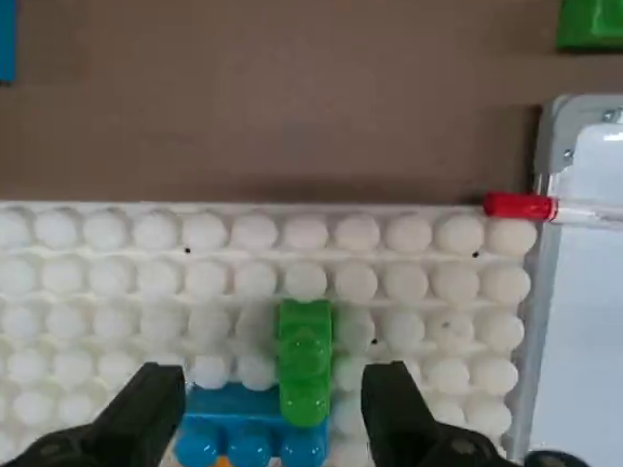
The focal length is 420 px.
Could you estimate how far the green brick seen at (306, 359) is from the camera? Depth: 23.0 cm.
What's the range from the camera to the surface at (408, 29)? 26.7 cm from the camera.
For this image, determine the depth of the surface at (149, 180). It's about 28.7 cm away.
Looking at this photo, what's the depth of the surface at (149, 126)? Roughly 28.0 cm.
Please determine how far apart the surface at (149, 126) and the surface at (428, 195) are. About 19.4 cm, straight-line.
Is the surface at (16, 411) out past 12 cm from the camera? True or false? True
